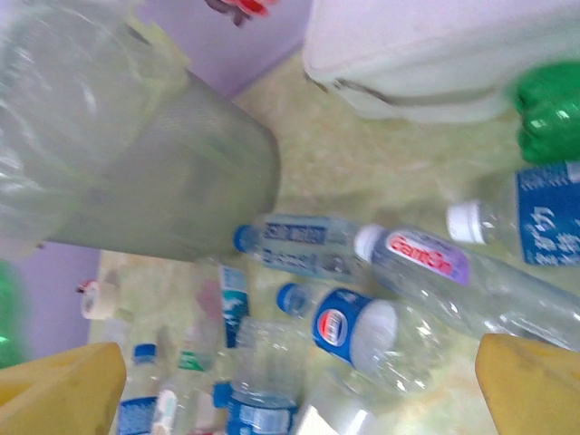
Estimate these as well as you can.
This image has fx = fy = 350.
Prompt: Should the robot shift its gripper right or left to make more space between the gripper and the purple label at 428,251?
Response: Left

Prompt: For the blue-labelled bottle at 311,246, the stationary target, which direction must the purple label at 428,251 be moved horizontally in the image?
Response: Left

